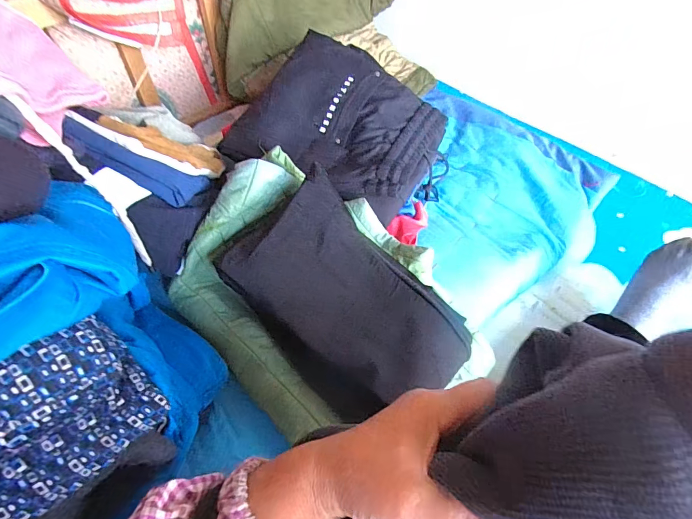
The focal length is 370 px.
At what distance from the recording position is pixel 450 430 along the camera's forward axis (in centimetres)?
21.2

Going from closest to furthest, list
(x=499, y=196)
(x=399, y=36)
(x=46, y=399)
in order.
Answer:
1. (x=46, y=399)
2. (x=499, y=196)
3. (x=399, y=36)

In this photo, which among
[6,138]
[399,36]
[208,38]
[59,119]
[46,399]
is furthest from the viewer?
[399,36]

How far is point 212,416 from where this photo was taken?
0.441 metres

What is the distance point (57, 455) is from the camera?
0.740 feet

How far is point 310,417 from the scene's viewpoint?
40.6 centimetres

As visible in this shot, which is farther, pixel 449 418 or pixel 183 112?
pixel 183 112

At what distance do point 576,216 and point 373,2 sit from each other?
770 mm

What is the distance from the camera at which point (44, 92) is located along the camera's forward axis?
35.0 centimetres

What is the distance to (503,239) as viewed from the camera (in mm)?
726

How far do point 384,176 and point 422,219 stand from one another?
0.114 metres

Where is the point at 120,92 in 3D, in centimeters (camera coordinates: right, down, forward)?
(-53.1, -39.4, 87.3)

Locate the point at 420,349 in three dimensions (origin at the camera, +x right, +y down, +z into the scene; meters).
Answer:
(0.083, 0.100, 0.411)

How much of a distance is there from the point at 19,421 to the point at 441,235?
1.949 feet

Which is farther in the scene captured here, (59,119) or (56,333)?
(59,119)

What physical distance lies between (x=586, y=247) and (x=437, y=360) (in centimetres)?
56.7

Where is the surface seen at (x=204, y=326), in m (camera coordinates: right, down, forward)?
(-0.179, 0.085, 0.471)

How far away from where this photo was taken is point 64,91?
0.366m

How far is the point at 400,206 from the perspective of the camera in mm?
606

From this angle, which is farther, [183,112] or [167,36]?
[183,112]

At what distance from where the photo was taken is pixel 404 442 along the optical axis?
0.210 meters

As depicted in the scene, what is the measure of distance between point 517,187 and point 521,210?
6.6cm

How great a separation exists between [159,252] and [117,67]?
0.634m
